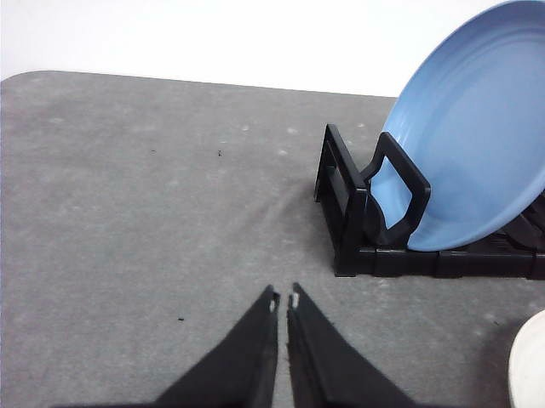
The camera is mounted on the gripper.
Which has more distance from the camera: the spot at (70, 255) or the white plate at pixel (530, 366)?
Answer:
The spot at (70, 255) is more distant.
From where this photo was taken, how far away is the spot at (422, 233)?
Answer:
About 30.8 centimetres from the camera.
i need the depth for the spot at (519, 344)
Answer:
23.0 centimetres from the camera.
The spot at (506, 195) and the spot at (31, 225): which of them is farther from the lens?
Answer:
The spot at (31, 225), it's more distant.
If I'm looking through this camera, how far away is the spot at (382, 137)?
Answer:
The depth is 35.5 centimetres.
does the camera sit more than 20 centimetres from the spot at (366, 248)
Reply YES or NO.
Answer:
YES.
